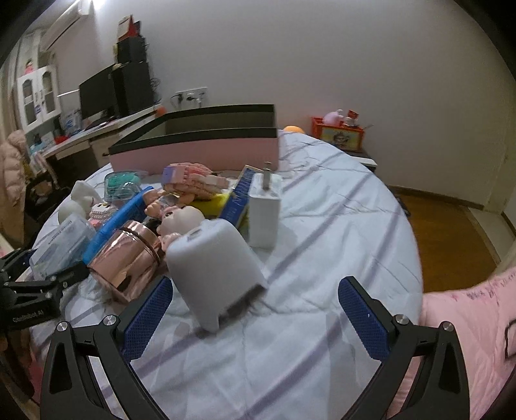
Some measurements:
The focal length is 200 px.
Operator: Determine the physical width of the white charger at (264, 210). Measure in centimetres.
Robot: 2.3 cm
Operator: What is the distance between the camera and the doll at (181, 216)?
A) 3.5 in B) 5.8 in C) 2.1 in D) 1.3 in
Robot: B) 5.8 in
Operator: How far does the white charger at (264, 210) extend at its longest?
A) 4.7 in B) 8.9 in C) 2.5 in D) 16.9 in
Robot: C) 2.5 in
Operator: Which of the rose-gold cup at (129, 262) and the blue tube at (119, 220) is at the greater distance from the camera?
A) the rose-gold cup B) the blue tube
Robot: B) the blue tube
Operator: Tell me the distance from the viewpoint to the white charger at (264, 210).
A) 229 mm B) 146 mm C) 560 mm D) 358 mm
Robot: B) 146 mm
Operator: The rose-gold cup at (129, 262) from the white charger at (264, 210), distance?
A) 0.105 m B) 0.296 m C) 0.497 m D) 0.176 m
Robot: A) 0.105 m
